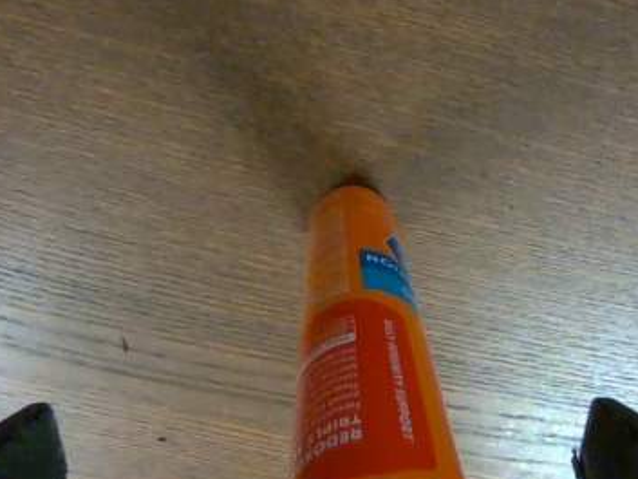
Query: in the picture how much farther away the surface at (121,469) is than the surface at (440,15)
In cm, please. Digits only.
Result: 6.9
Query: Which is the closer of the two, the surface at (438,91) or the surface at (322,456)?
Result: surface at (322,456)
Query: Check if the surface at (550,302) is closer to camera than the surface at (586,4). Reply YES or NO.
Result: NO
Query: The surface at (111,75) — depth in cm? Digits only.
Result: 17.9
